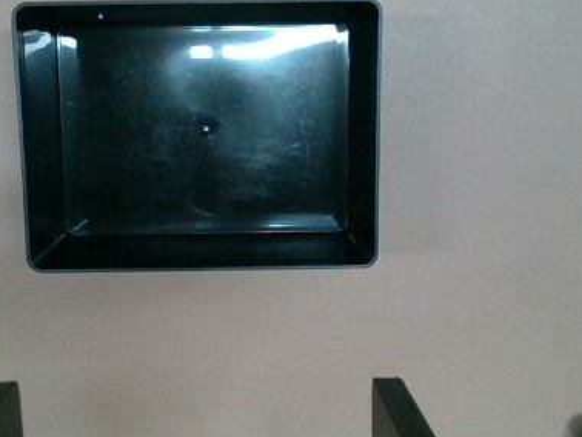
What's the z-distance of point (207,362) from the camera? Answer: around 68.1 cm
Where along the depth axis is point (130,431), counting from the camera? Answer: around 69.1 cm
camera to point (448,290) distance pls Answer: around 68.5 cm
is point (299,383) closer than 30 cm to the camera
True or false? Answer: false
